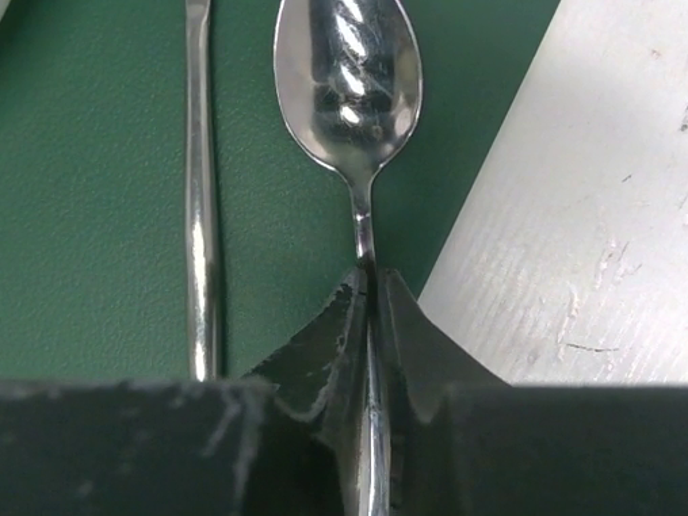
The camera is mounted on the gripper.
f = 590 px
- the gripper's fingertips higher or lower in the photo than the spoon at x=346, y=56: lower
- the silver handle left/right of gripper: left
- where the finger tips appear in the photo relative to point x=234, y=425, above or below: above
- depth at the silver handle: 15.5cm
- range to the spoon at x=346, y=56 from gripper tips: 5.7cm
